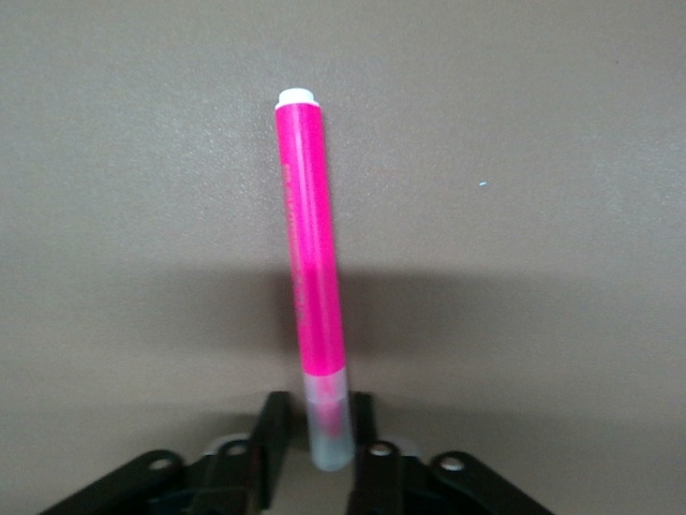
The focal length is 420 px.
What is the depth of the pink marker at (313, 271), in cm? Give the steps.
True size ≈ 13.0 cm
Endpoints: (296, 88), (333, 470)
Size in the image = √((333 − 296)² + (470 − 88)²) = 384 px
Distance = focal length × true size / size in the image = 420 × 13.0 / 384 = 14.2 cm
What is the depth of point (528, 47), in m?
0.147
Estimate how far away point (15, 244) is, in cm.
14.2
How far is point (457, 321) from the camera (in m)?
0.155
